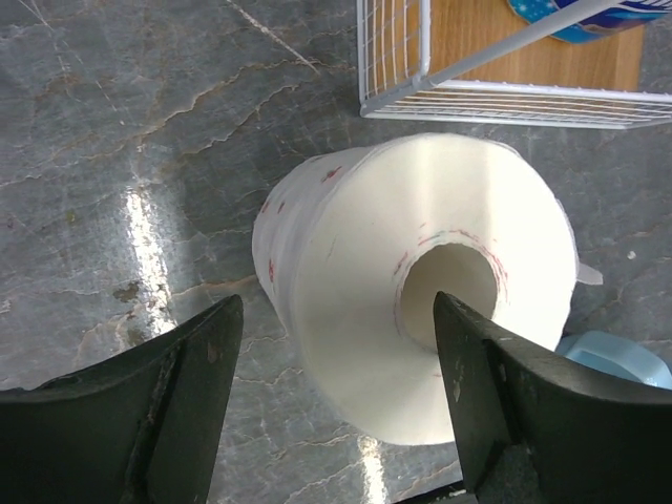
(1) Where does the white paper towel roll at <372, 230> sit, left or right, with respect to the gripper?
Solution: right
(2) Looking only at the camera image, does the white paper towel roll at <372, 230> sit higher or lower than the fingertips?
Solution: higher
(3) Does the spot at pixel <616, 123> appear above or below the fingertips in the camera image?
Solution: above
